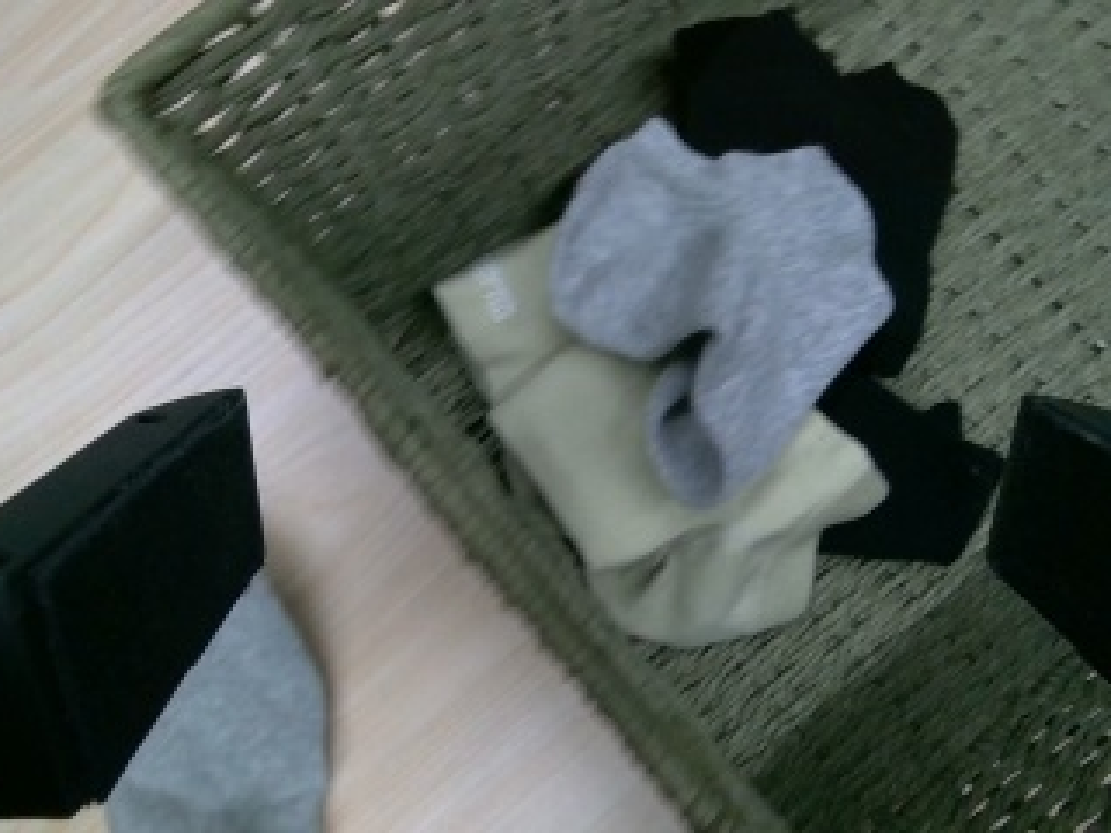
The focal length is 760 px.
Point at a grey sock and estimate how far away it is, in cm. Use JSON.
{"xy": [716, 282], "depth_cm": 18.8}
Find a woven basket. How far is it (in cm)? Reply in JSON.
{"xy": [369, 133], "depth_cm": 20.2}
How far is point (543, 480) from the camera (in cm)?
20.7
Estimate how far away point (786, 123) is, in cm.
21.7
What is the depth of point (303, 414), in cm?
25.3
